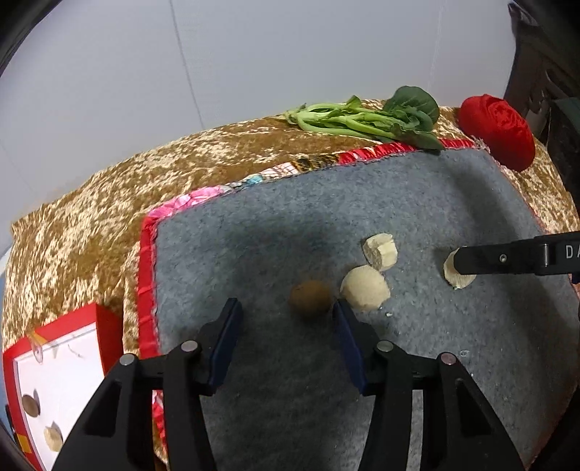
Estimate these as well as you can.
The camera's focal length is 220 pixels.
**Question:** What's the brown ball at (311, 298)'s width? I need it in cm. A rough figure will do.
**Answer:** roughly 2 cm

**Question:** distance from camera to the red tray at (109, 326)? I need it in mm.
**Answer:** roughly 105 mm

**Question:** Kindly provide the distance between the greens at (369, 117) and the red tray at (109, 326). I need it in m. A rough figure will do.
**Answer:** roughly 0.30 m

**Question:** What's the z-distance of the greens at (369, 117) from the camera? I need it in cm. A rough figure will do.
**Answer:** roughly 20 cm

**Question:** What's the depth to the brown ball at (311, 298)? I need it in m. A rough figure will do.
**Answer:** roughly 0.11 m

